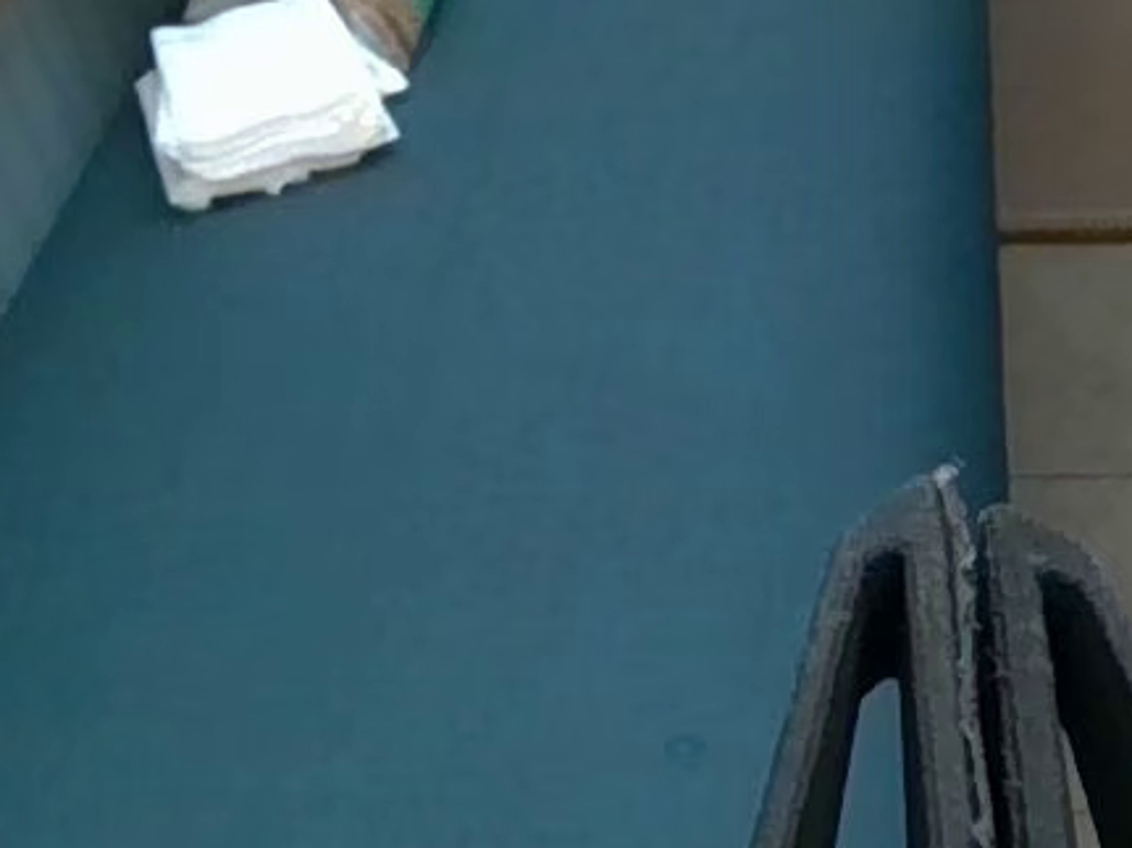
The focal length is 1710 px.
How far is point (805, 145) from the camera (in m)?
0.96
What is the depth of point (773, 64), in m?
1.02
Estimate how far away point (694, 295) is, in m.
0.88
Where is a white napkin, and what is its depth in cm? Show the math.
Pixel: (258, 98)
Endpoints: (150, 130), (384, 60)
Apparent size = sqrt((384 - 150)^2 + (130 - 60)^2) = 244 px
True size ≈ 14.1 cm
Depth = focal length * true size / apparent size = 1710 * 14.1 / 244 = 98.8 cm
